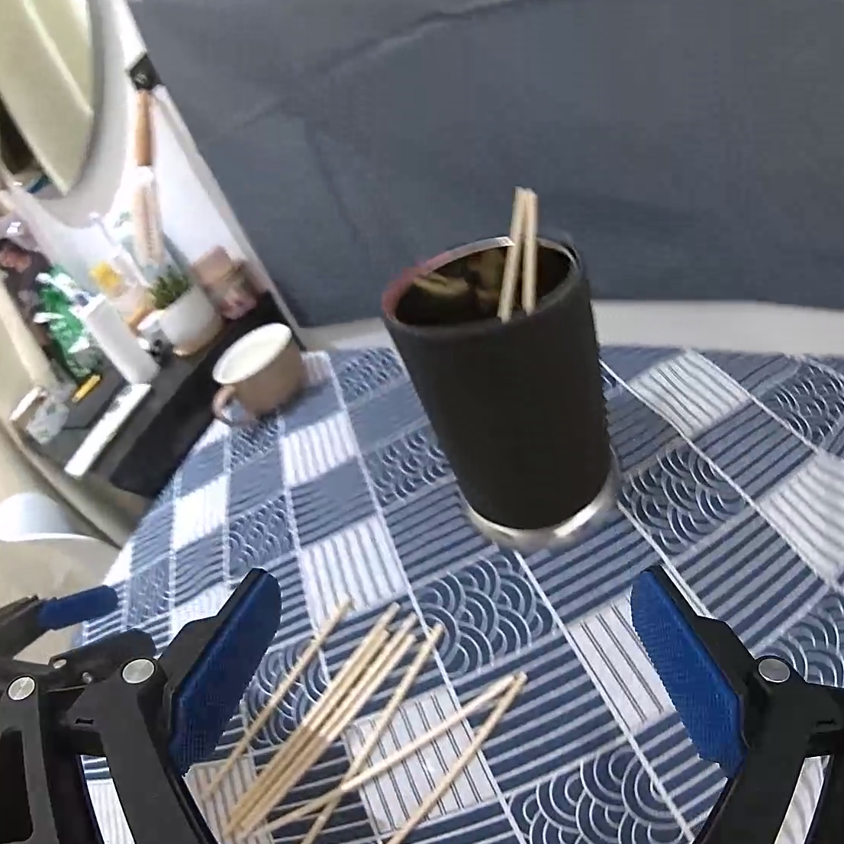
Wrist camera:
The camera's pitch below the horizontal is 39 deg.
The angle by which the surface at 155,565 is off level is 0 deg.
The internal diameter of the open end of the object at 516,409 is 9.9 cm.
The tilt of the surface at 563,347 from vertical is 1 deg.
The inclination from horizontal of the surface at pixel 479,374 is 87 deg.
